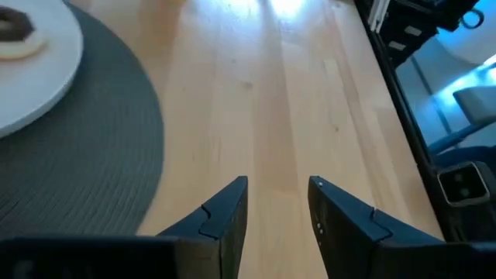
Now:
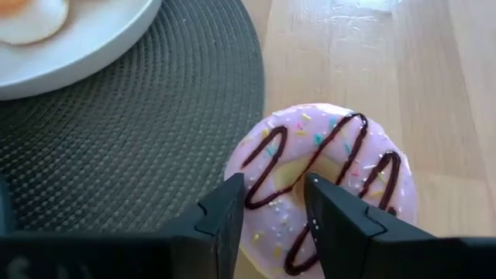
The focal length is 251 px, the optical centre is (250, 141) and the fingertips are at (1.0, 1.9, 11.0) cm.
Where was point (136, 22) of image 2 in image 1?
[57, 94]
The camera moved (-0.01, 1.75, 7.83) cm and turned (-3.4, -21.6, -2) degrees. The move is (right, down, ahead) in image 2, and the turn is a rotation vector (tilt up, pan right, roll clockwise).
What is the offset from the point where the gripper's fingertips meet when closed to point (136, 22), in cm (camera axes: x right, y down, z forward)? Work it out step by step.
Match in image 1: (57, 94)
Lens distortion: small
With the camera's turn undone = (57, 94) rotated by (3.4, 21.6, 2) degrees = (178, 84)
Parallax in y = 84 - 22 = 62 px
Pixels from centre = 84 - 141 = -57 px
Depth = (focal length × move down - pixels from centre × move ahead) / parallax = (251 × 1.75 - (-57) × 7.83) / 62 = (439.25 - (-446.31)) / 62 = 885.56 / 62 = 14.3 cm
Right of the camera ≈ -6.6 cm
Down from the camera ≈ -6.9 cm
From the fingertips = (right, down, depth) - fingertips = (-6.6, -6.9, 14.3) - (1.0, 1.9, 11.0) = (-7.6, -8.8, 3.3) cm
Would the fingertips close on that exact spot? no
